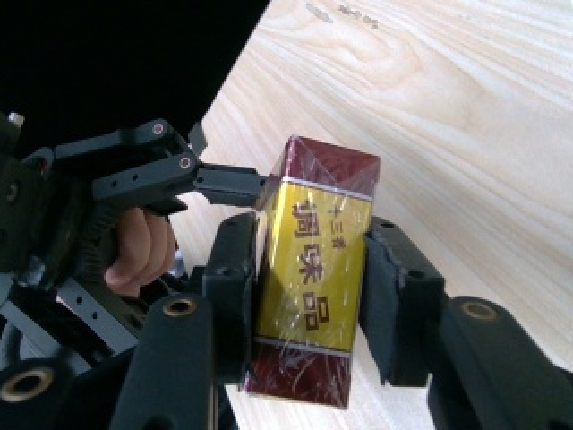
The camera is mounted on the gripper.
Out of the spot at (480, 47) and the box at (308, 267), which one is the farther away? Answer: the spot at (480, 47)
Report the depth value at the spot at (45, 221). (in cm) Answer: 16.1 centimeters
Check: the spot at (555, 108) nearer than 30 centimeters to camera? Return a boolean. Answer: true
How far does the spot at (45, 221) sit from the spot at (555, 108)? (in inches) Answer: 8.9 inches
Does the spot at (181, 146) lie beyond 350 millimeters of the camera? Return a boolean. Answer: false
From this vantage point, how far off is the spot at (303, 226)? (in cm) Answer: 9.1 centimeters
